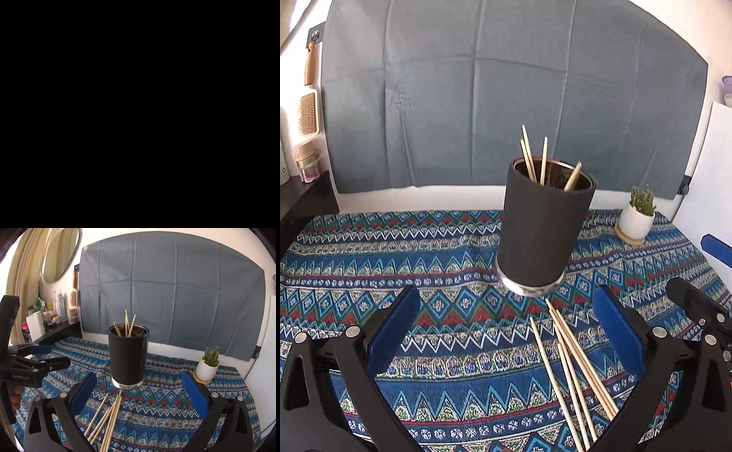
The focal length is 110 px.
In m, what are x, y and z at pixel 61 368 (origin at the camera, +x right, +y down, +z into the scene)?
(-0.109, 0.037, 0.121)

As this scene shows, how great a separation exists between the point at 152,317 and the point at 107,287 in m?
0.298

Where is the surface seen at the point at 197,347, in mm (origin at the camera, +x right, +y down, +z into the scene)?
(315, 23, 491)

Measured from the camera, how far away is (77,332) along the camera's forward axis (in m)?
0.663

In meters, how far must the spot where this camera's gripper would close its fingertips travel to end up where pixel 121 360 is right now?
0.135

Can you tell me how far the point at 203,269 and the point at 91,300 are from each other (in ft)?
2.084

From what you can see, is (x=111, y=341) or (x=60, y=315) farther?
(x=60, y=315)

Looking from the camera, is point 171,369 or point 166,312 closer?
point 171,369

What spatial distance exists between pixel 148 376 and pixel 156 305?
320 mm

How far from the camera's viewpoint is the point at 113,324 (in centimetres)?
59.3

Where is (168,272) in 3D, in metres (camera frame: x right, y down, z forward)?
(0.138, -0.320, 0.391)

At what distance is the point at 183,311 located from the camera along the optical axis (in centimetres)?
44.4

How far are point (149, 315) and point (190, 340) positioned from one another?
0.787 ft

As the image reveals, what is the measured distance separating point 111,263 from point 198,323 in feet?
1.782

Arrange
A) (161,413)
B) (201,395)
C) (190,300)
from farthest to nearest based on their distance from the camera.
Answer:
(190,300) > (161,413) > (201,395)

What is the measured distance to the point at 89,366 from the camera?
373 mm

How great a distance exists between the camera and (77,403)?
61 millimetres

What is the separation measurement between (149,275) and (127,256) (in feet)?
0.527

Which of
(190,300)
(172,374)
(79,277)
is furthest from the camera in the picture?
(79,277)

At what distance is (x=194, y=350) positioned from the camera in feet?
1.659

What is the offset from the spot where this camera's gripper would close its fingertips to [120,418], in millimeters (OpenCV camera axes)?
(-42, 147, 78)

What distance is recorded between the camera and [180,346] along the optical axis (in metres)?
0.522

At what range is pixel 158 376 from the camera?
35.0 centimetres

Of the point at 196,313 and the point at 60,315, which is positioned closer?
the point at 196,313

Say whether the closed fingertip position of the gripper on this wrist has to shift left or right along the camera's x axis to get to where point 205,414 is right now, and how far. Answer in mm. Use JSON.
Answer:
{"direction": "right", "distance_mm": 48}

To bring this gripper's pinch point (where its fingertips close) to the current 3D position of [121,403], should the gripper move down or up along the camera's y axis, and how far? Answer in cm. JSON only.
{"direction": "down", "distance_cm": 12.5}

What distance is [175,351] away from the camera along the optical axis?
1.775 feet
